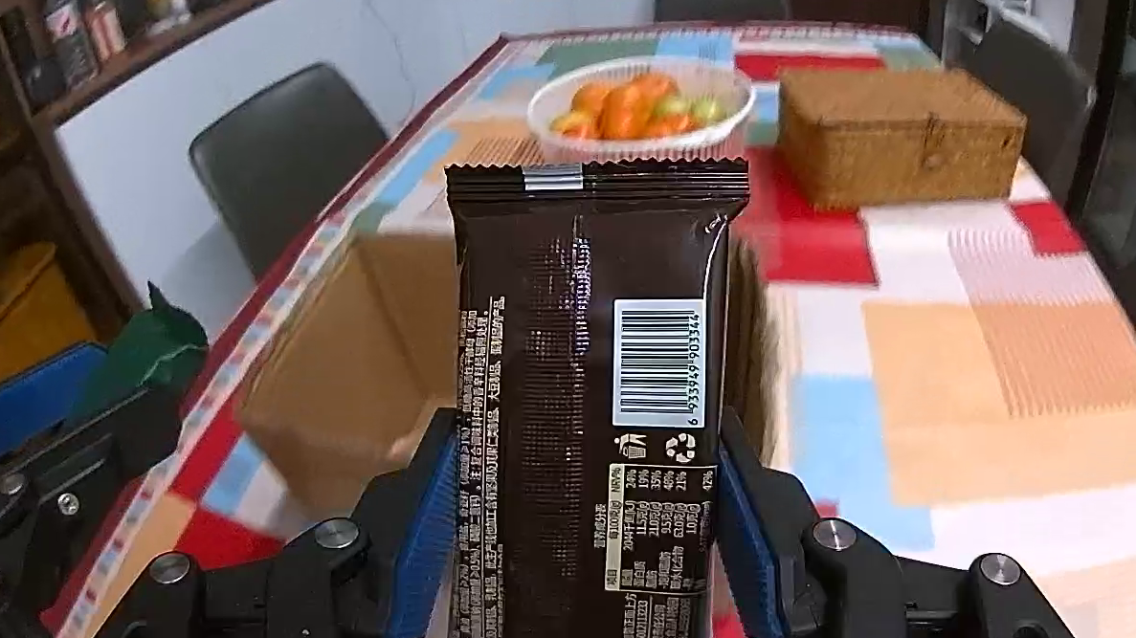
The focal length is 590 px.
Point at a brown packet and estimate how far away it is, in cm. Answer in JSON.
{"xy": [590, 436], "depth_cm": 10.0}
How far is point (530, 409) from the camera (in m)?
0.10
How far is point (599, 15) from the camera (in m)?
1.92
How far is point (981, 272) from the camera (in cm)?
44.1
